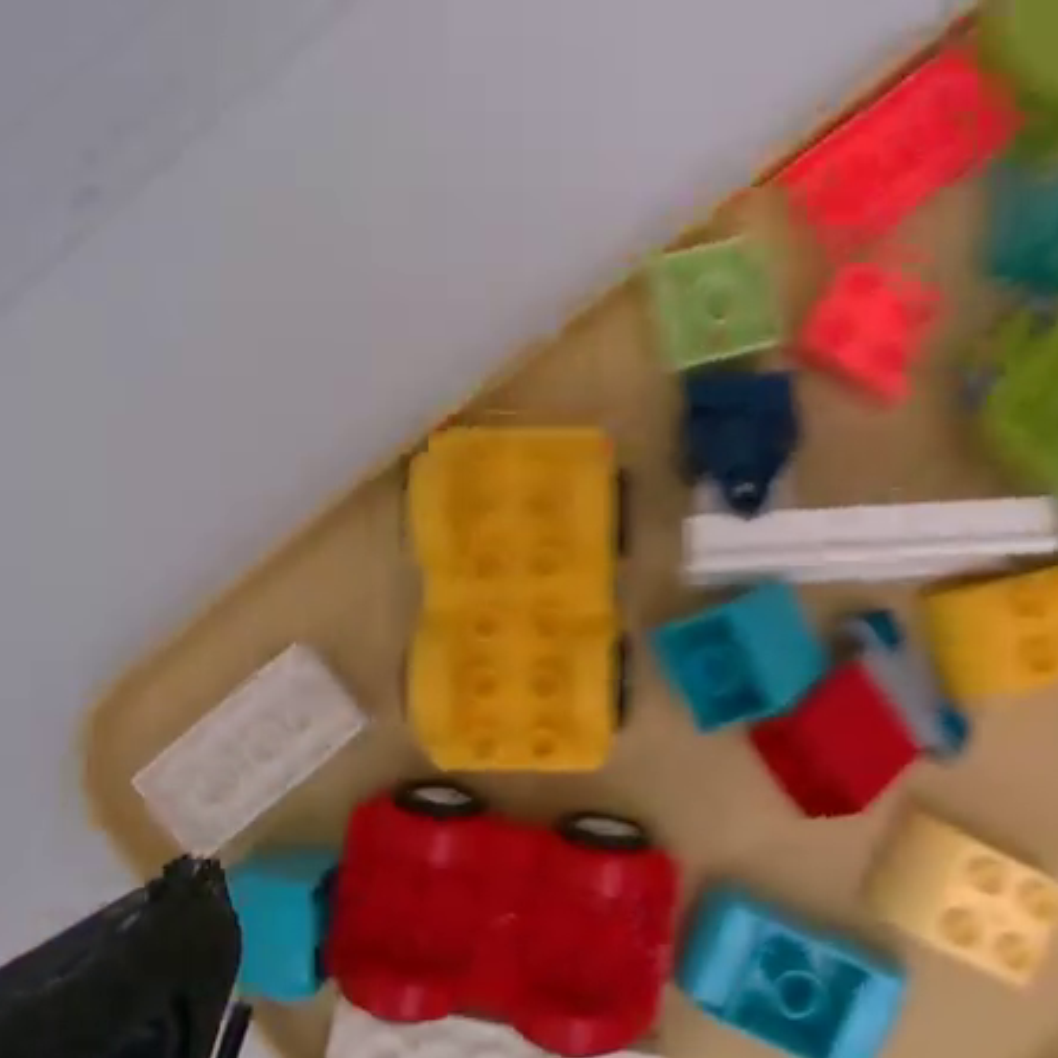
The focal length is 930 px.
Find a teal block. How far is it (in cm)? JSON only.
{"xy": [794, 981], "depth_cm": 26.4}
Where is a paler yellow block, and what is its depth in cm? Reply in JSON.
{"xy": [966, 898], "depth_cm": 26.5}
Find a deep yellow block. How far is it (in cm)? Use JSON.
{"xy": [1035, 623], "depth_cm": 26.7}
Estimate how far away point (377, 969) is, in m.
0.25
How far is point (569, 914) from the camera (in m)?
0.26
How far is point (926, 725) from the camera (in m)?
0.27
